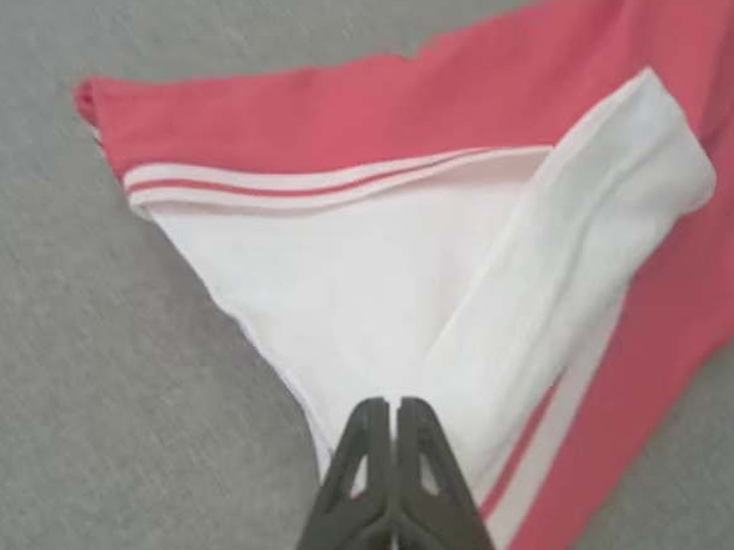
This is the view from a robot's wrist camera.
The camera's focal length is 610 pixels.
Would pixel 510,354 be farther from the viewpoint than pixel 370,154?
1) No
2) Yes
1
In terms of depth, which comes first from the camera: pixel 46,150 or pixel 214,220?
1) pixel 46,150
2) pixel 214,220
2
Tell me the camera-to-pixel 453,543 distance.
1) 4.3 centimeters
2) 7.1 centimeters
2
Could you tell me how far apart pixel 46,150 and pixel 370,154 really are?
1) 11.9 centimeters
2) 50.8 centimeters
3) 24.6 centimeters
1
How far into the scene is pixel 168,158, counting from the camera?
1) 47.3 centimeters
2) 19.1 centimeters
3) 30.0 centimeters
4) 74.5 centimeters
2
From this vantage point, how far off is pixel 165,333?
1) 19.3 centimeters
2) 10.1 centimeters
1
